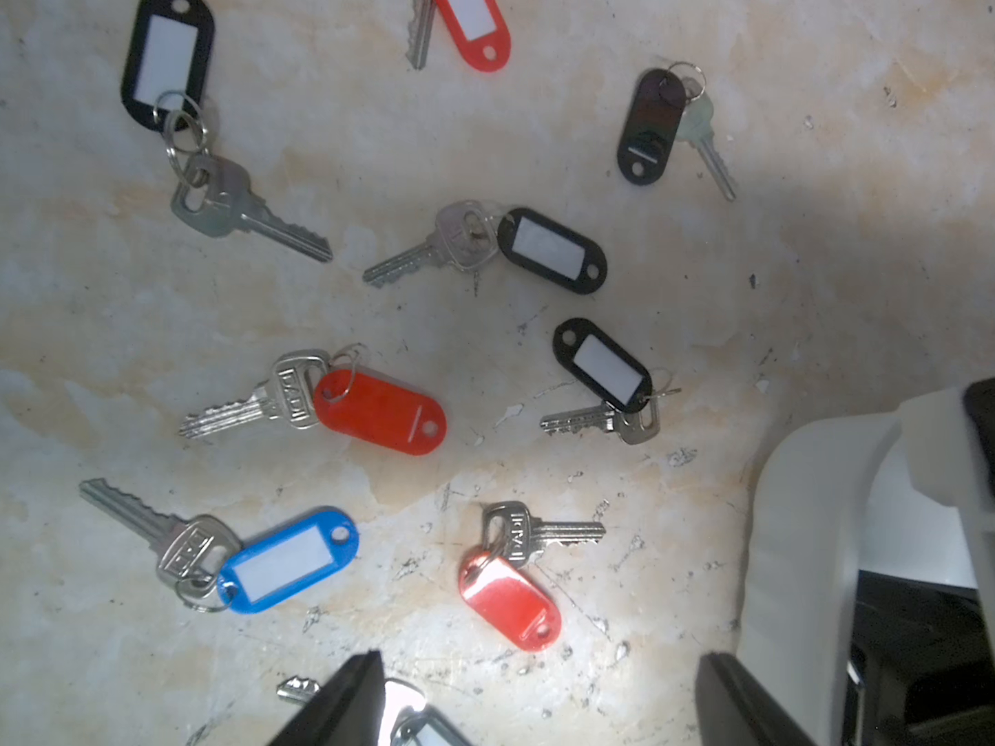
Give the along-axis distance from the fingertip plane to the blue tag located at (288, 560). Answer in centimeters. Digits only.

6.4

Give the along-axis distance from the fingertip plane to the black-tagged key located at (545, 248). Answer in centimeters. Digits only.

13.7

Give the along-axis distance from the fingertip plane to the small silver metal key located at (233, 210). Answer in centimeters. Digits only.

11.5

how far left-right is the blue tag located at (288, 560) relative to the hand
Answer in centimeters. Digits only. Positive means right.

-9.6

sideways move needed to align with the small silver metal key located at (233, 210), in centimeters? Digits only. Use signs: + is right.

-11.5

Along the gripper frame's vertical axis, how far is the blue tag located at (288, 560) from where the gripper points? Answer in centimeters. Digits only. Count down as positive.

3.2

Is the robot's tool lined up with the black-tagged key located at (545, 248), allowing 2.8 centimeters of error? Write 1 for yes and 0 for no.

0

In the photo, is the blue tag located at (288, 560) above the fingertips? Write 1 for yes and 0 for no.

1

